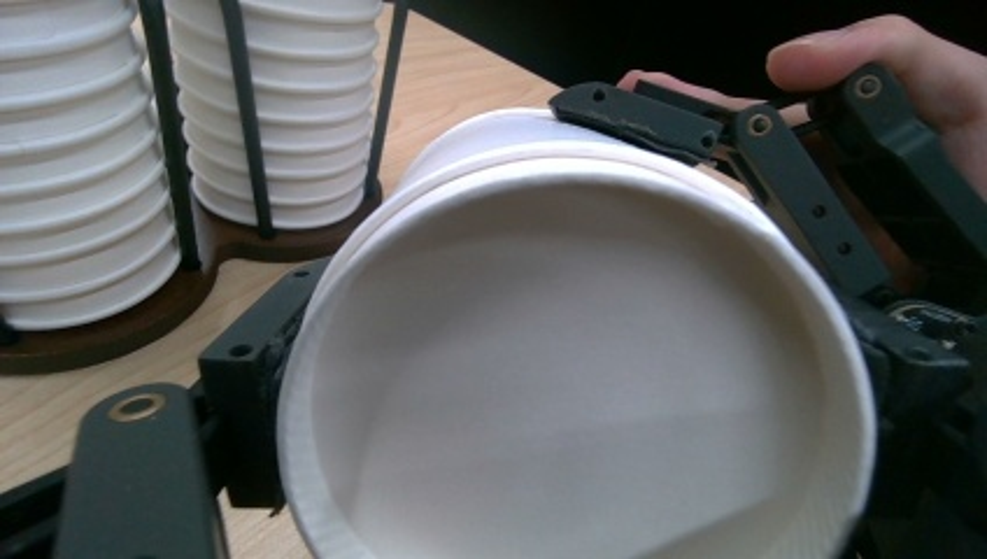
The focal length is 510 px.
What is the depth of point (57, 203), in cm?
15.5
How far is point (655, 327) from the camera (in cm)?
7.2
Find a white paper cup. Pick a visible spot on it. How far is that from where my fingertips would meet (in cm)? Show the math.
Where the fingertips would meet: pixel (536, 313), depth ≈ 11.4 cm
White paper cup: pixel (578, 390), depth ≈ 7.4 cm
Ahead = object depth − fingertip depth = 7.4 − 11.4 = -4.0 cm
Right of the fingertips ≈ 0.3 cm
Down from the fingertips ≈ 0.9 cm
Straight-line distance = √(ahead² + right² + down²) = √((-4.0)² + 0.3² + 0.9²) = 4.1 cm
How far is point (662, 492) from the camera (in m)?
0.076
